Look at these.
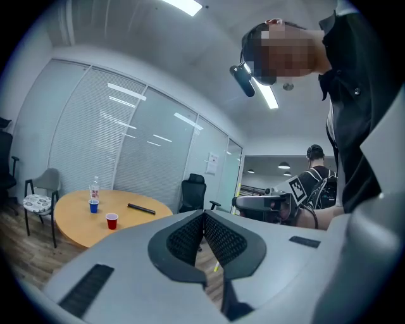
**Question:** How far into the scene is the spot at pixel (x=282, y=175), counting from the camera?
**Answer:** Approx. 395 centimetres.

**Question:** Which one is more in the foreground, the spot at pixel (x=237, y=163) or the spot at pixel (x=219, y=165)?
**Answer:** The spot at pixel (x=219, y=165).

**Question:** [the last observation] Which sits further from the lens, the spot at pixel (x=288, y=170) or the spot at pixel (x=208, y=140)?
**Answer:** The spot at pixel (x=288, y=170).

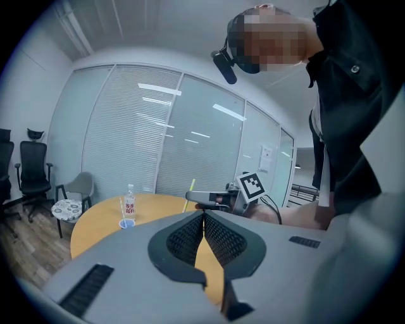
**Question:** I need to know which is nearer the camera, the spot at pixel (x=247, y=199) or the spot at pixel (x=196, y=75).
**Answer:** The spot at pixel (x=247, y=199).

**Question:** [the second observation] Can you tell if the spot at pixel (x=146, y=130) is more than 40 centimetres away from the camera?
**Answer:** Yes.

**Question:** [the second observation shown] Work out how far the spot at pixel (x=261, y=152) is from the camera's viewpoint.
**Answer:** Approx. 155 centimetres.

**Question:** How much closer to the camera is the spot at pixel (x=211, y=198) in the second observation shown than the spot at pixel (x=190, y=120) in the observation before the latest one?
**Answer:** 156 centimetres.

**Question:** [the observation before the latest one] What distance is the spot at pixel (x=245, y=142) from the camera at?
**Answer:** Approx. 318 centimetres.

